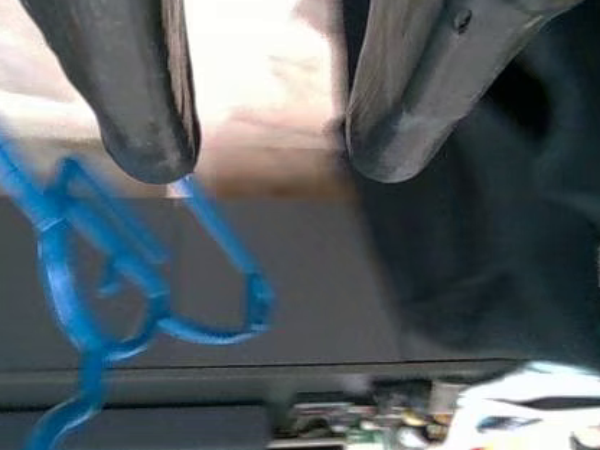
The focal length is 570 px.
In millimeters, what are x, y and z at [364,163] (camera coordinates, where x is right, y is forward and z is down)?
(11, 102, -11)

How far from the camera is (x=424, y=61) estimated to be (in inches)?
2.72

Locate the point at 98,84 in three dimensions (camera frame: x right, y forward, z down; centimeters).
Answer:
(-2.3, 6.4, -1.6)

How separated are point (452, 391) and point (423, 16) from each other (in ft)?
3.295

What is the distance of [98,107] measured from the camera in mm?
70

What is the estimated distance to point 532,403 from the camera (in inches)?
41.91

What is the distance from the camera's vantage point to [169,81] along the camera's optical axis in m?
0.068

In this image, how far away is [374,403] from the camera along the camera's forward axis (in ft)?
3.368

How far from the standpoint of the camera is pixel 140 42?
60 millimetres

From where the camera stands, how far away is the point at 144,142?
0.257ft

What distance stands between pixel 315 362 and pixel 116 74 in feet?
2.861

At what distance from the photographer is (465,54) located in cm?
6.6

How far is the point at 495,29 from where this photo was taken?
2.47 inches

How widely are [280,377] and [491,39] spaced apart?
87.8 cm

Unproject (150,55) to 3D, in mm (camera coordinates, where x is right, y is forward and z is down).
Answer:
(-16, 62, -19)
